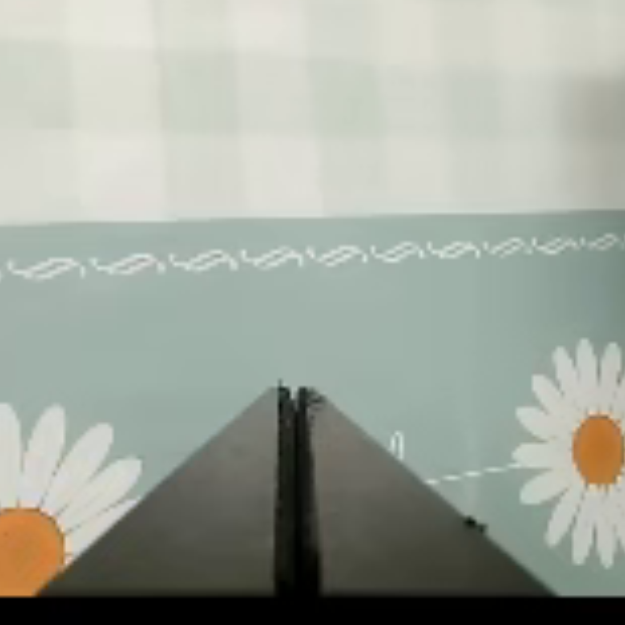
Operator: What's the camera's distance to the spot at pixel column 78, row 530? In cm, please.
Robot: 39.4
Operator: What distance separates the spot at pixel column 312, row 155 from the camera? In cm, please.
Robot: 45.8
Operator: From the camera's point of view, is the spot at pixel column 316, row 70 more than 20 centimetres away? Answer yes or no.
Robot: Yes
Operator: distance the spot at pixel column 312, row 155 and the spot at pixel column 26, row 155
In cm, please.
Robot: 13.4
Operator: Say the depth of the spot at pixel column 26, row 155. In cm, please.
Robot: 39.5
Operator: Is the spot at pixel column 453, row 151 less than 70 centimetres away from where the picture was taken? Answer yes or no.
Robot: Yes
